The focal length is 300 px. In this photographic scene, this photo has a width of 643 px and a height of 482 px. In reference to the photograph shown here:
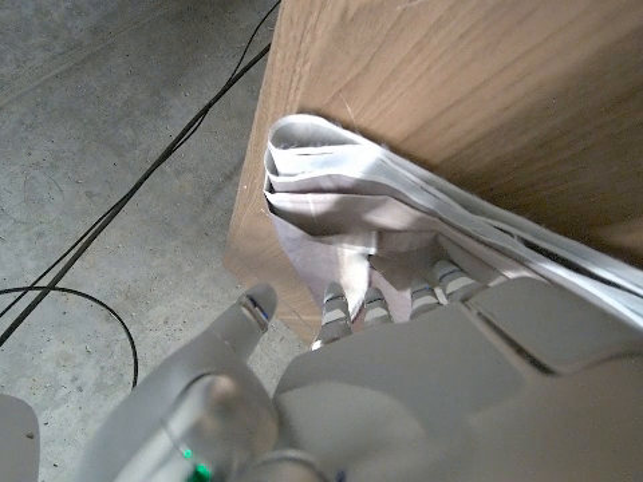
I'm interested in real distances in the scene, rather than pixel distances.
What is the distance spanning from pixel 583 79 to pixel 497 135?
3.1 centimetres

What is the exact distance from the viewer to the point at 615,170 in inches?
4.07

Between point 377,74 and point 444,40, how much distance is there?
3.3 centimetres

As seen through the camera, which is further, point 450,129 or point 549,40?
point 450,129

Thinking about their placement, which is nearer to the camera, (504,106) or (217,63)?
(504,106)

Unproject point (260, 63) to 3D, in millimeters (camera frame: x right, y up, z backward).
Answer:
(-212, 570, -1064)

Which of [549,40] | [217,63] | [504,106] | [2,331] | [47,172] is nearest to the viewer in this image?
[549,40]

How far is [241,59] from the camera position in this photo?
1046 millimetres

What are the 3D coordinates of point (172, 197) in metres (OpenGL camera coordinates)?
(-0.440, 0.117, -0.890)

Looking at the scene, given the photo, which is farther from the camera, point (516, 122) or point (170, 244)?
point (170, 244)

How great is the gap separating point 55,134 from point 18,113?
0.105m

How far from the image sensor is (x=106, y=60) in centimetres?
93.5

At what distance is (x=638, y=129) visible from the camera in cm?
9.2

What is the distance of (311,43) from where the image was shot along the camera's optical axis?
0.489 feet

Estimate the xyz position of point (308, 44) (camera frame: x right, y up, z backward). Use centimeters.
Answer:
(-0.6, 8.9, -15.1)

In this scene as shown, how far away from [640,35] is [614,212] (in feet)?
0.191

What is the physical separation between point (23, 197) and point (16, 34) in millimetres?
468

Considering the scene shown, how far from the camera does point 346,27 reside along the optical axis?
0.433ft

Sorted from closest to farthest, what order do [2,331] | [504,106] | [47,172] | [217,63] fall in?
[504,106] → [2,331] → [47,172] → [217,63]

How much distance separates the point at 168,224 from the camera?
2.863 ft

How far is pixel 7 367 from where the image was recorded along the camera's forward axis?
0.709m

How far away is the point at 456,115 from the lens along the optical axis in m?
0.127

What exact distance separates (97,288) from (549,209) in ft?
3.146
